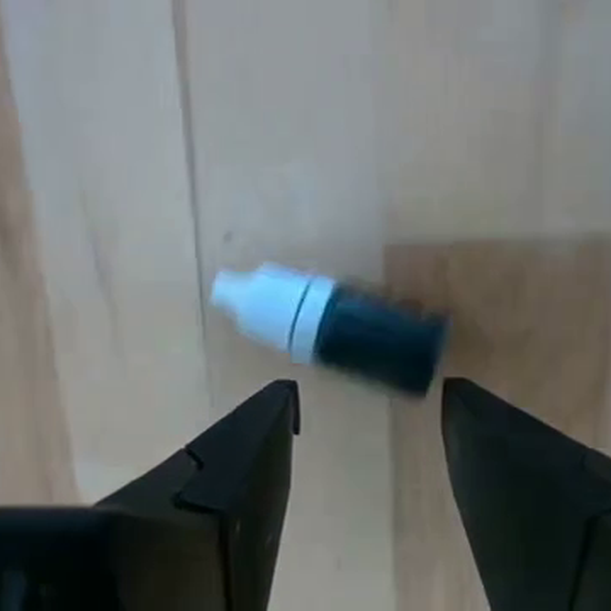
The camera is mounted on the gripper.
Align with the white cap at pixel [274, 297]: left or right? Left.
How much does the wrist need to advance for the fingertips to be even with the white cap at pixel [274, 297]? 1.0 centimeters.
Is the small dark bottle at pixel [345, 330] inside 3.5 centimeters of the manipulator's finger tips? Yes.
